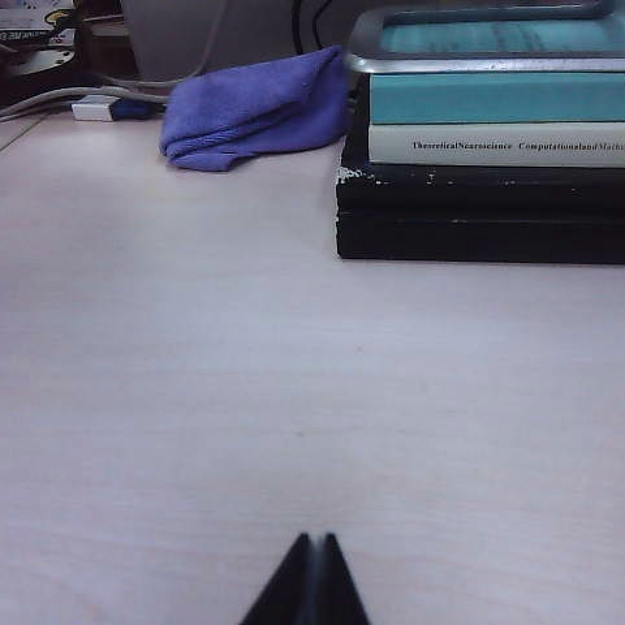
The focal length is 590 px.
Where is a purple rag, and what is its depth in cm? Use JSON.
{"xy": [283, 104], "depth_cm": 48.6}
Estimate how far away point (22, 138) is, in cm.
54.5
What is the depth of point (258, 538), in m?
0.22
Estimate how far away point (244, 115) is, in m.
0.49
